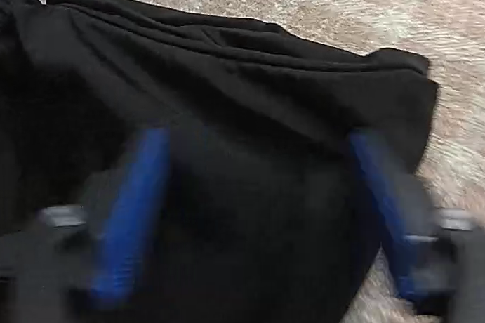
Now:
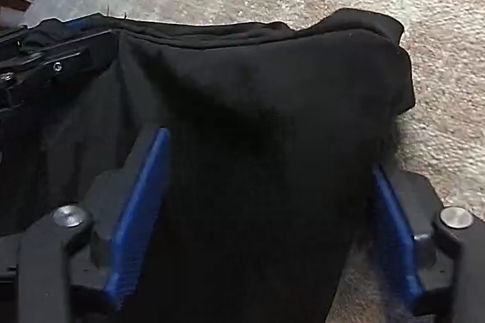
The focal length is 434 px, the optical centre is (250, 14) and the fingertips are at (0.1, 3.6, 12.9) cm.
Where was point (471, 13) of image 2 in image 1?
[448, 37]
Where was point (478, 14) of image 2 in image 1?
[454, 39]
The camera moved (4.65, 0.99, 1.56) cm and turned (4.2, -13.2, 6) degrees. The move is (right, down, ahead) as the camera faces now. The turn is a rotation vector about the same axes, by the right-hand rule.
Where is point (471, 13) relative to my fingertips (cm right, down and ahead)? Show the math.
In image 1: (448, 37)
Lens distortion: large, but it has little effect on this depth
Corrected for the turn = (448, 37) rotated by (-4.2, 13.2, -6) degrees = (591, 45)
Shift in x = 591 − 471 = 120 px
Pixels from centre = 591 − 250 = 341 px
Depth = (focal length × move right − pixels from centre × move ahead) / shift = (434 × 4.65 − 341 × 1.56) / 120 = (2018.1 − 531.96) / 120 = 1486.14 / 120 = 12.4 cm
Right of the camera ≈ 7.0 cm
Down from the camera ≈ 0.0 cm
Offset = (right, down, depth) − fingertips = (7.0, 0.0, 12.4) − (0.1, 3.6, 12.9) = (6.9, -3.6, -0.5) cm
Between the fingers? no
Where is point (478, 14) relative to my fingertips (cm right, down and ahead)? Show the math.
In image 1: (454, 39)
Lens distortion: large, but it has little effect on this depth
Corrected for the turn = (454, 39) rotated by (-4.2, 13.2, -6) degrees = (599, 47)
Shift in x = 599 − 478 = 121 px
Pixels from centre = 599 − 250 = 349 px
Depth = (focal length × move right − pixels from centre × move ahead) / shift = (434 × 4.65 − 349 × 1.56) / 121 = (2018.1 − 544.44) / 121 = 1473.66 / 121 = 12.2 cm
Right of the camera ≈ 7.1 cm
Down from the camera ≈ 0.0 cm
Offset = (right, down, depth) − fingertips = (7.1, 0.0, 12.2) − (0.1, 3.6, 12.9) = (7.0, -3.6, -0.7) cm
Between the fingers? no
